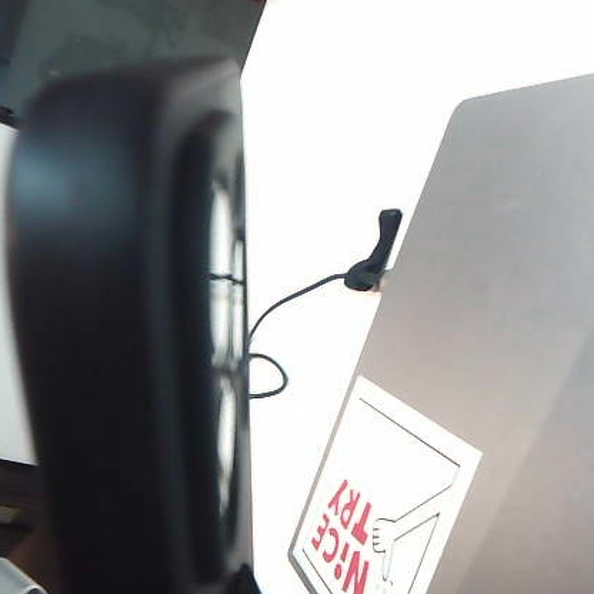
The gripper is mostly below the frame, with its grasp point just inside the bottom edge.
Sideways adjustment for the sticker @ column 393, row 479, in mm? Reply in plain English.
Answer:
56 millimetres right to line up with the sticker @ column 393, row 479.
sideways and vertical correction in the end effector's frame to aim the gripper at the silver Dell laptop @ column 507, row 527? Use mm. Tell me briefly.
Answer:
Move 79 millimetres right and 68 millimetres down.
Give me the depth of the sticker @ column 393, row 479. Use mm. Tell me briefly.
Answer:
Estimated at 253 millimetres.
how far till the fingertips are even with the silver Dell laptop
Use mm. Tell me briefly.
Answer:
Around 76 millimetres forward.
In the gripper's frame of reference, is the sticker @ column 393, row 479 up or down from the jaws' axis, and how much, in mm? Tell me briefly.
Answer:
It's 97 millimetres down in the gripper's frame.
